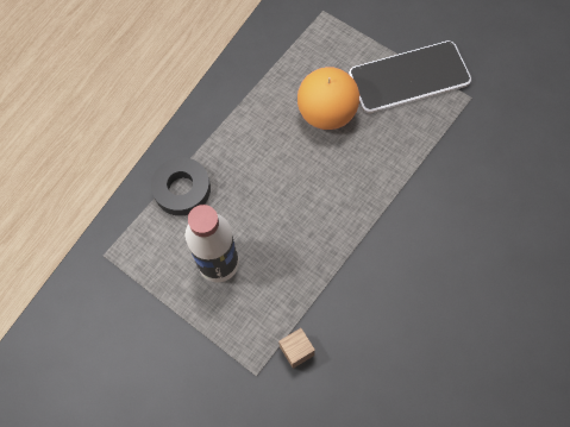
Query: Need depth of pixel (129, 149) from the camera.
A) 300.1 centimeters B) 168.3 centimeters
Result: B
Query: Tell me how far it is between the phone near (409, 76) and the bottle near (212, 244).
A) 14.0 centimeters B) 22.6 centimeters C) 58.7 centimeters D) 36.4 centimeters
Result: D
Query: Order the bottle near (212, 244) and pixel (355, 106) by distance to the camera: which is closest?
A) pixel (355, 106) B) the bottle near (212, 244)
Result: B
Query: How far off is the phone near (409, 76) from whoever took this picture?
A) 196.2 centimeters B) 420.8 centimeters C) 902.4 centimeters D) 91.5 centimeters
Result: D
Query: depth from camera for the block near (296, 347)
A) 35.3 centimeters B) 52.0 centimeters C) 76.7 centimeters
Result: C
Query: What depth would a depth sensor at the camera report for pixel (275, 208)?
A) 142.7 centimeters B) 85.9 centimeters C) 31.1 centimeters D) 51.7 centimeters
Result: B
